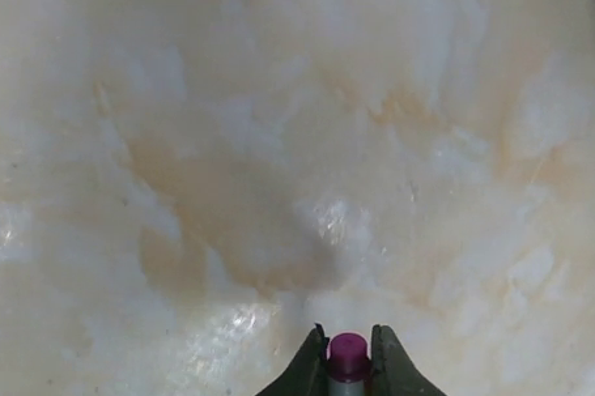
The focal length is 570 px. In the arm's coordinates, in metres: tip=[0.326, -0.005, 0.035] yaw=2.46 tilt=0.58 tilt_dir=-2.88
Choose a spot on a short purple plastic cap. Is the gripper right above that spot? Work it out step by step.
Short purple plastic cap: at (349, 363)
Where the gripper would land: (328, 306)
Gap right in the image ~ -0.008 m (as if seen from straight overhead; perspective puts the point's pixel right of the landing spot)
Gap up in the image ~ 0.007 m (as if seen from straight overhead; perspective puts the point's pixel below the landing spot)
Image right, in the arm's axes = (cos(yaw), sin(yaw)) = (cos(2.46), sin(2.46)) = (-0.777, 0.630)
Image up, in the arm's axes = (-sin(yaw), cos(yaw)) = (-0.630, -0.777)
Move = gap right * image right + gap up * image up = -0.008 * (-0.777, 0.630) + 0.007 * (-0.630, -0.777) = (0.002, -0.010) m
New position = tip + move = (0.326, -0.005) + (0.002, -0.010) = (0.328, -0.015) m
Distance to move = sqrt(0.002**2 + (-0.010)**2) = 0.010 m
Lined up (within 0.02 m)? 0.010 < 0.02, so yes
